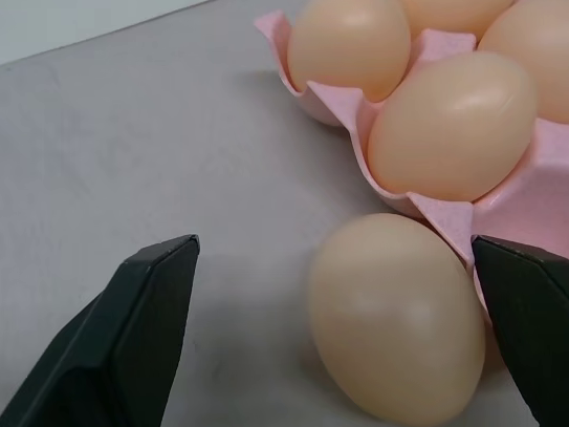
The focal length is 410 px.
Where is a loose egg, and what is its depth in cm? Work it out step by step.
Location: (398, 317)
Opposite edges: (362, 217), (432, 426)
Span in the image = sqrt((432 - 362)**2 + (426 - 217)**2) = 220 px
Physical span ~ 4.6 cm
Depth = focal length * physical span / span in the image = 410 * 4.6 / 220 = 8.6 cm
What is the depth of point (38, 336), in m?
0.10
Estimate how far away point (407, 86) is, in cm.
10.7
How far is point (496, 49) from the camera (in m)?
0.12
